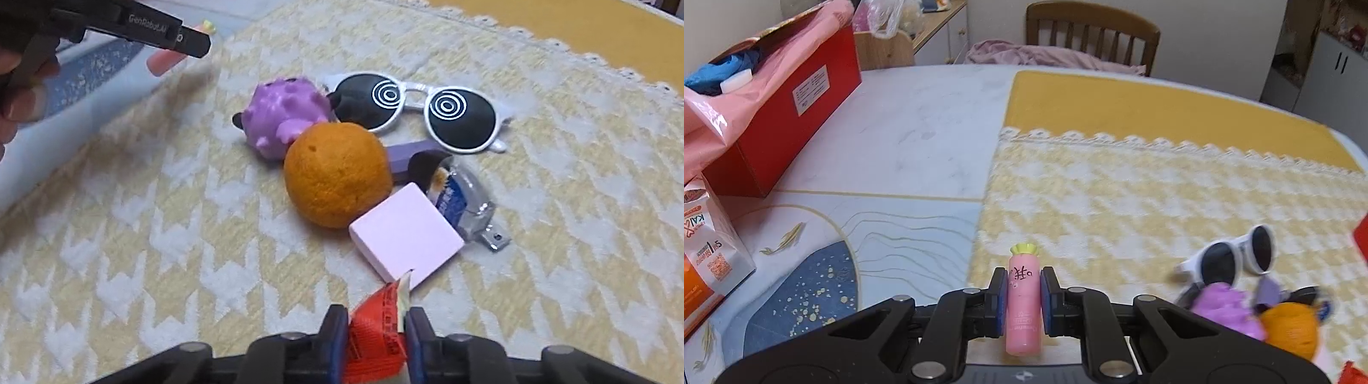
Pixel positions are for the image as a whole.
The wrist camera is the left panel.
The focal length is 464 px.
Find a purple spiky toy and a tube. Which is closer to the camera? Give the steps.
Purple spiky toy: at (282, 115), depth ≈ 25.0 cm
Tube: at (162, 63), depth ≈ 28.7 cm
Compare the depths: 25.0 < 28.7
Closer: purple spiky toy
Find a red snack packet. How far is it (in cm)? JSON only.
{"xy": [378, 338], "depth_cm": 13.4}
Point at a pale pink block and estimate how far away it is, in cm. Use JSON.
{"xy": [407, 236], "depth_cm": 22.4}
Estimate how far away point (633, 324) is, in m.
0.206
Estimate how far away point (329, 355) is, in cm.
10.0
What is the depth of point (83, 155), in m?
0.294
